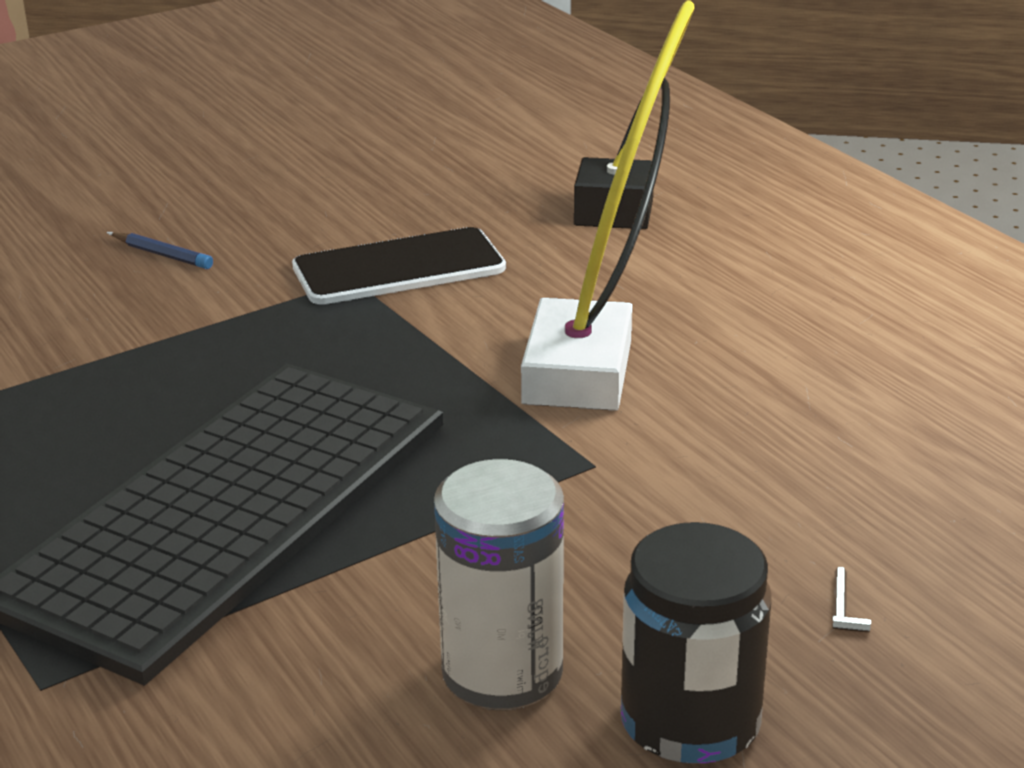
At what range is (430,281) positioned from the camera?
4.304 feet

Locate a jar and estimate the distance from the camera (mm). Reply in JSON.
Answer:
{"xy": [695, 642], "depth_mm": 821}

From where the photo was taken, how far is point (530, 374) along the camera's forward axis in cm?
115.3

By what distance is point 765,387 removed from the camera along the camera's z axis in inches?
46.60

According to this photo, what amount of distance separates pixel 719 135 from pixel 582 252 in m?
0.270

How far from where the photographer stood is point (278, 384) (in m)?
1.160

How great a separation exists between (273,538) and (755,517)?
295 millimetres

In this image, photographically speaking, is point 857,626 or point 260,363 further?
point 260,363

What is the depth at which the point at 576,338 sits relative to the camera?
1.178 m

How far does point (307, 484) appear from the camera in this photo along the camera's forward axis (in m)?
1.057

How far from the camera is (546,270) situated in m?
1.338

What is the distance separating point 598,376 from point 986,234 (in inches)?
16.55

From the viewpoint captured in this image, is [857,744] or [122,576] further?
[122,576]

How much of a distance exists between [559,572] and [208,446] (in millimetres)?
314

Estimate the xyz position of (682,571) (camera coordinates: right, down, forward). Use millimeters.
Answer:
(83, 92, 833)

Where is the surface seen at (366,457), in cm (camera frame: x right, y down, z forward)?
(-9.3, 4.7, 108.4)

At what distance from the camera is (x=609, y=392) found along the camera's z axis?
1151 millimetres

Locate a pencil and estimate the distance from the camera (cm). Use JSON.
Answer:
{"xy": [165, 249], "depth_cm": 136.0}

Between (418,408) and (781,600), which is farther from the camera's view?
(418,408)
